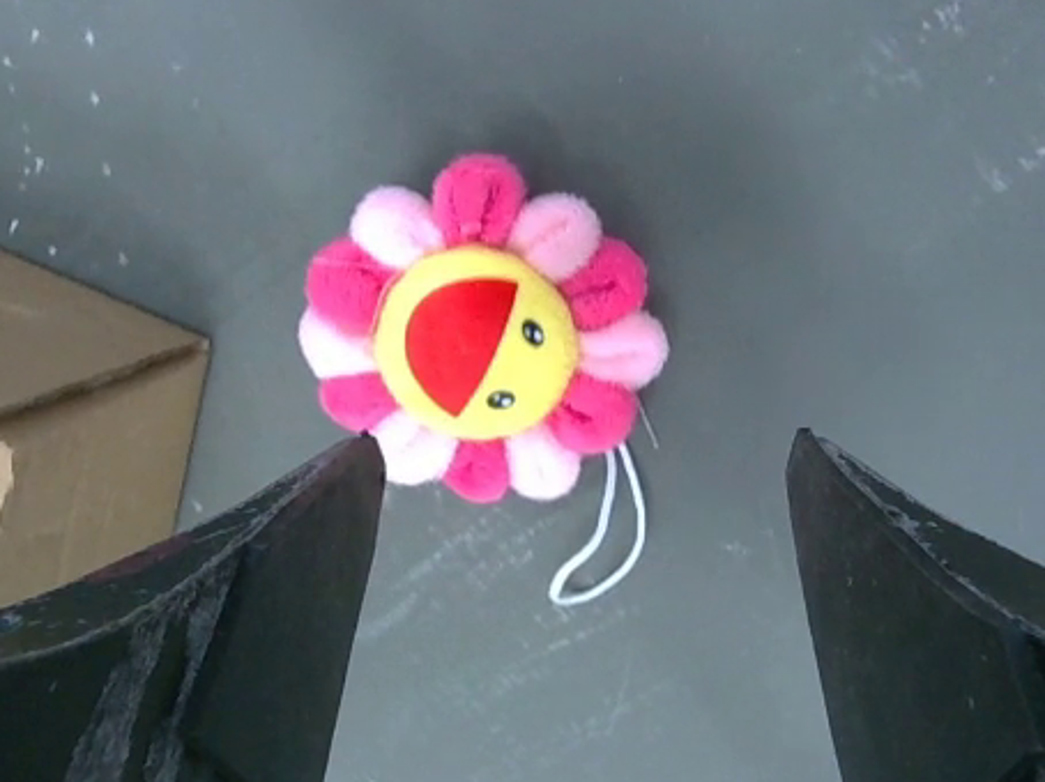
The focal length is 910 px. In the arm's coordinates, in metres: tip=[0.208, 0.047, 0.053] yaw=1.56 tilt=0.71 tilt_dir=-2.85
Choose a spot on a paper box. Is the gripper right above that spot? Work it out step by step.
Paper box: pixel (33, 399)
Spot straight below the gripper: (627, 402)
Offset right in the picture ≈ -0.098 m
Offset up in the picture ≈ 0.006 m
Picture right, in the arm's axes = (cos(yaw), sin(yaw)) = (cos(1.56), sin(1.56)) = (0.011, 1.000)
Picture up, in the arm's axes = (-sin(yaw), cos(yaw)) = (-1.000, 0.011)
Move = offset right × picture right + offset up × picture up = -0.098 × (0.011, 1.000) + 0.006 × (-1.000, 0.011) = (-0.007, -0.098) m
Target = tip + move = (0.208, 0.047) + (-0.007, -0.098) = (0.201, -0.051) m
Length of the move = √((-0.007)² + (-0.098)²) = 0.098 m
Lined up (within 0.02 m)? 0.098 ≥ 0.02, so no
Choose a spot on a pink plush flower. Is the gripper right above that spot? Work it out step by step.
Pink plush flower: pixel (477, 330)
Spot straight below the gripper: (627, 402)
Offset right in the picture ≈ -0.027 m
Offset up in the picture ≈ 0.016 m
Picture right, in the arm's axes = (cos(yaw), sin(yaw)) = (cos(1.56), sin(1.56)) = (0.011, 1.000)
Picture up, in the arm's axes = (-sin(yaw), cos(yaw)) = (-1.000, 0.011)
Move = offset right × picture right + offset up × picture up = -0.027 × (0.011, 1.000) + 0.016 × (-1.000, 0.011) = (-0.016, -0.027) m
Target = tip + move = (0.208, 0.047) + (-0.016, -0.027) = (0.192, 0.020) m
Length of the move = √((-0.016)² + (-0.027)²) = 0.031 m
Lined up (within 0.02 m)? 0.031 ≥ 0.02, so no
